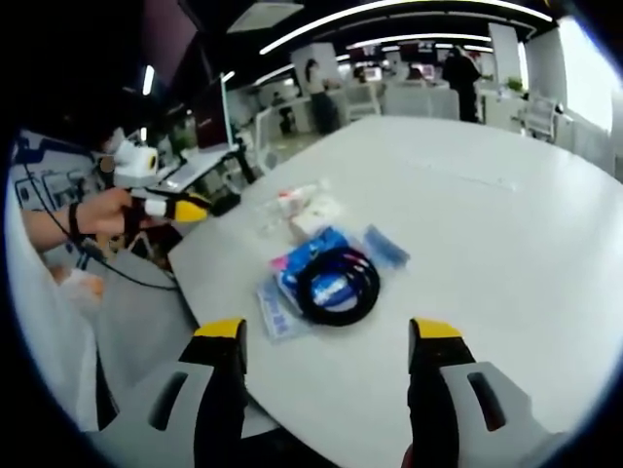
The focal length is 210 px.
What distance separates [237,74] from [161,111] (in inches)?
77.14

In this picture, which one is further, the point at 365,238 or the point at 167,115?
the point at 167,115

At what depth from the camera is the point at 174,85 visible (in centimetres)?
266.3

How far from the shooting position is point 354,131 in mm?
855

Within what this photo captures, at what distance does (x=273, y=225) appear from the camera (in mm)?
439

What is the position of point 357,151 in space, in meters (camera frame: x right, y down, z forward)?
(0.121, -0.254, 0.644)

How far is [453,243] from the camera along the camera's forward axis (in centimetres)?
27.7

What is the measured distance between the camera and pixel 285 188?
56.4 centimetres

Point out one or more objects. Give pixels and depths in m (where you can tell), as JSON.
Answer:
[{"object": "black cable coil", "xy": [336, 283]}, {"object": "bottle", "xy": [282, 205]}, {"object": "blue packets", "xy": [303, 251], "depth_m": 0.325}]

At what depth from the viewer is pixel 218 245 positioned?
44.0 centimetres

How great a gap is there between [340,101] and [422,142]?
309.3cm

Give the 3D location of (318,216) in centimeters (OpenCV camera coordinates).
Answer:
(-0.4, -1.9, 34.2)

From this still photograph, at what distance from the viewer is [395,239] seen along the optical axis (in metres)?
0.319

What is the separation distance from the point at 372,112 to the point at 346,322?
2.939 metres

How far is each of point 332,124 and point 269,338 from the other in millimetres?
3690

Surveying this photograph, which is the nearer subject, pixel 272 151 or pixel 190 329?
pixel 190 329

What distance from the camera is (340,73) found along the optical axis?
3046mm
